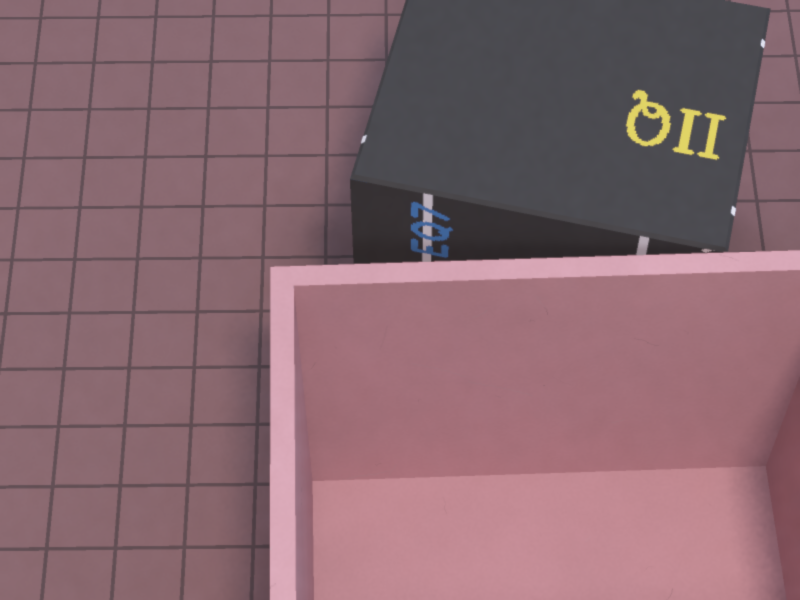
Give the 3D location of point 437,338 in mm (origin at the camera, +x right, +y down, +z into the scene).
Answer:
(8, 8, 375)

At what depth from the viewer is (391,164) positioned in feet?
1.249

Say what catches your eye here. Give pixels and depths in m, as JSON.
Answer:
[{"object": "box", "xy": [557, 130], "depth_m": 0.385}]

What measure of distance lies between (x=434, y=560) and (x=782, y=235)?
0.420 ft

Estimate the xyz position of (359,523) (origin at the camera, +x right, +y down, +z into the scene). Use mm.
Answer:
(-9, 52, 424)

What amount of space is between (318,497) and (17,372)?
0.082 meters

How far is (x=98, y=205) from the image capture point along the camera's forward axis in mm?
474

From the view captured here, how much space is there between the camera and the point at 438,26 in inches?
15.74

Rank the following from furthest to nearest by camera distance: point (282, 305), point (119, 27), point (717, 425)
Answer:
1. point (119, 27)
2. point (717, 425)
3. point (282, 305)

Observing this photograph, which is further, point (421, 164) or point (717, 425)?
point (717, 425)

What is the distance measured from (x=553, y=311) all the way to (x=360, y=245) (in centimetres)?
5.3

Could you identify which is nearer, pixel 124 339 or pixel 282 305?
pixel 282 305

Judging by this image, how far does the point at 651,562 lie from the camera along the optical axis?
1.374 feet

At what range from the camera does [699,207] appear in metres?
0.375

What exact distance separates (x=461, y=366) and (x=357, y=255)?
0.038 m

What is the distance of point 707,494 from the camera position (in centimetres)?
42.8

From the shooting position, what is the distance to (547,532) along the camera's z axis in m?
0.423

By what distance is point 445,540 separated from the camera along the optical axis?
42.2cm
